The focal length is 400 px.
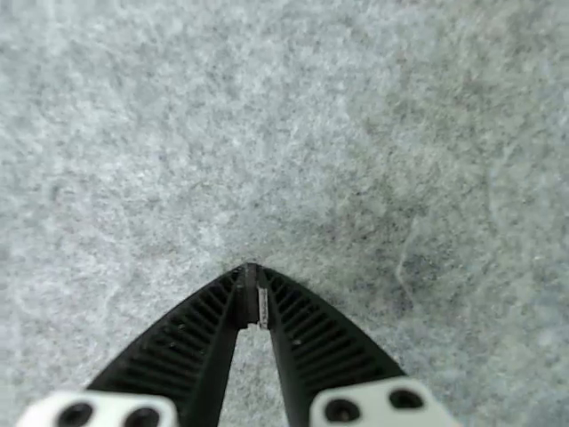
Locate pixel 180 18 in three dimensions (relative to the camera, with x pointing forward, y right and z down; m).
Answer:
(0.106, -0.024, -0.049)

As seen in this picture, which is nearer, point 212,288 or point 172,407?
point 172,407

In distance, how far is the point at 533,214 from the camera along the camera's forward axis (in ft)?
0.396

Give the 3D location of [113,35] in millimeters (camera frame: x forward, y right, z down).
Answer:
(106, -42, -45)

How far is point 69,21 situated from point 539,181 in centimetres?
13.7

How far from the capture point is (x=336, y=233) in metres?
0.122

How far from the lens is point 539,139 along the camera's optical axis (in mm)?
115

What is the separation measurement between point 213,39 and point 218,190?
41 mm

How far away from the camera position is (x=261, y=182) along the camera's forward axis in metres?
0.117

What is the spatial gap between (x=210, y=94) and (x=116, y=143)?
30mm

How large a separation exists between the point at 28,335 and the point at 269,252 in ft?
0.268

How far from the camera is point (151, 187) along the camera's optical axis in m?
0.117

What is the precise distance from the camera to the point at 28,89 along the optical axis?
11.0 cm

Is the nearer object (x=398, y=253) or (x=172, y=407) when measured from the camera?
(x=172, y=407)

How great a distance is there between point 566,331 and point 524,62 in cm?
8.7

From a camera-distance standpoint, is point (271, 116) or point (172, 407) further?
point (271, 116)

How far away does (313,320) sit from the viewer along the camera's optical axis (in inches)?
3.92

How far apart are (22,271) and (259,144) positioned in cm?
8.2

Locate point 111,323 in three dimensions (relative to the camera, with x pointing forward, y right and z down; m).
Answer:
(0.129, -0.052, 0.036)

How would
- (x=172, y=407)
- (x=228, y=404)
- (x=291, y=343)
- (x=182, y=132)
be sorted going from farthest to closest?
(x=228, y=404) → (x=182, y=132) → (x=291, y=343) → (x=172, y=407)

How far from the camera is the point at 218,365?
9.6 centimetres

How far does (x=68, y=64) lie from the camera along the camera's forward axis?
0.108 metres

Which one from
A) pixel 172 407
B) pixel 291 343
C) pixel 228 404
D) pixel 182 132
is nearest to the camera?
pixel 172 407
